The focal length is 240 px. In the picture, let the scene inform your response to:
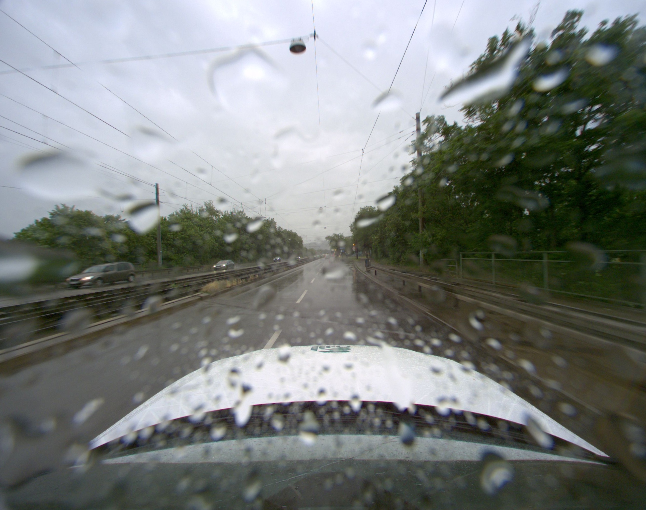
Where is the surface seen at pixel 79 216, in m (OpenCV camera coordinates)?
(-27.61, -4.06, 26.96)

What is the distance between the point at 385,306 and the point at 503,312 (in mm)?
3247

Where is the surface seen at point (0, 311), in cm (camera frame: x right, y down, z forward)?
(-1015, 177, 749)

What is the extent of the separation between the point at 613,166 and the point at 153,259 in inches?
1736

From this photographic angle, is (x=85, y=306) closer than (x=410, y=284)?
Yes

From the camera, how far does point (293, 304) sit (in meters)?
7.74

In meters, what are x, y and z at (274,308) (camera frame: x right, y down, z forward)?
(-1.58, 1.60, 7.17)

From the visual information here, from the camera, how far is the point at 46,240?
25992mm

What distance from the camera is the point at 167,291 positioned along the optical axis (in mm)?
10526

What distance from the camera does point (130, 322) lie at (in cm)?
555

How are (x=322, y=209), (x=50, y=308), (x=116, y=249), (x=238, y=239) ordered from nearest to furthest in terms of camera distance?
(x=50, y=308)
(x=116, y=249)
(x=322, y=209)
(x=238, y=239)

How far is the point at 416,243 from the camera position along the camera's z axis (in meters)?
17.5

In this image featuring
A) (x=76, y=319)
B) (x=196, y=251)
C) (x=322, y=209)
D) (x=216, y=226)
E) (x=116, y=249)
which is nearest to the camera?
(x=76, y=319)

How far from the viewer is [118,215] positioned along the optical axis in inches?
1447

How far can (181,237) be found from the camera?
39.5 meters

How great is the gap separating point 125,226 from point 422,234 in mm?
41398

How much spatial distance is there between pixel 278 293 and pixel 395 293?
4.69 m

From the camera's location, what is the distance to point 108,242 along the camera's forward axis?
2694cm

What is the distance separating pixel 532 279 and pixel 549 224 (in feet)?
8.60

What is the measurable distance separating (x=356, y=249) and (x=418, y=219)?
49105mm

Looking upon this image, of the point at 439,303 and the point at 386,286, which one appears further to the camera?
the point at 386,286

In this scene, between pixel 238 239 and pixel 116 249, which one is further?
pixel 238 239

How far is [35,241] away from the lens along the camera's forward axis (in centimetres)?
2526
